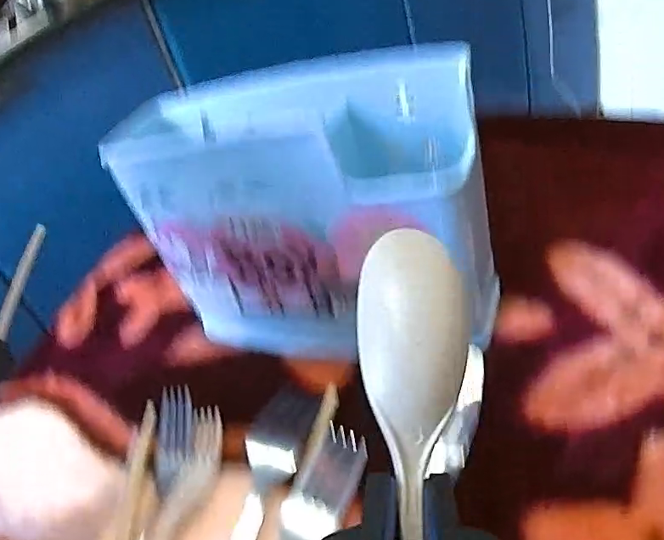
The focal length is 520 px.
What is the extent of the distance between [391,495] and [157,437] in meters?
0.211

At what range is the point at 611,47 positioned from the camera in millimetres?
1347

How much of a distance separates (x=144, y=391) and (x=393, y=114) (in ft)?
0.720

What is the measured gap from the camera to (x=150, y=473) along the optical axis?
0.845 feet

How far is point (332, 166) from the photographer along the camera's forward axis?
0.694 feet

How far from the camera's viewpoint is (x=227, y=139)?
219mm

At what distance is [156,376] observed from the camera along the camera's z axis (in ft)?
1.041

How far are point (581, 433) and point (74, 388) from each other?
1.051ft

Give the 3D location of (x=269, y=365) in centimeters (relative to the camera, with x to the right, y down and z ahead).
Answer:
(-3.7, 5.5, 29.9)

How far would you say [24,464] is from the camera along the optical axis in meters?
0.288

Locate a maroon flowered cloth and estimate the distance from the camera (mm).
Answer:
[658, 321], 239 mm

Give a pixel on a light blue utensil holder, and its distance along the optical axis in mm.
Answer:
(301, 194), 226 mm

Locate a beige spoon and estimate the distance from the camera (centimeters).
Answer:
[412,329], 12.5 centimeters

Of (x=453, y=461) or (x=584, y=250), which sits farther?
(x=584, y=250)

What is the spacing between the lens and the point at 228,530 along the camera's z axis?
0.215m

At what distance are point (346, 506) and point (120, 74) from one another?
2.302ft

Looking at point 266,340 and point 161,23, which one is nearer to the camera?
point 266,340

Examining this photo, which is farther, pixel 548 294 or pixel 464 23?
pixel 464 23

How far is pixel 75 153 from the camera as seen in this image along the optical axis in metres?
0.693

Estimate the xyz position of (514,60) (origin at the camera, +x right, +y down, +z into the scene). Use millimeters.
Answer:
(436, -544, 1184)
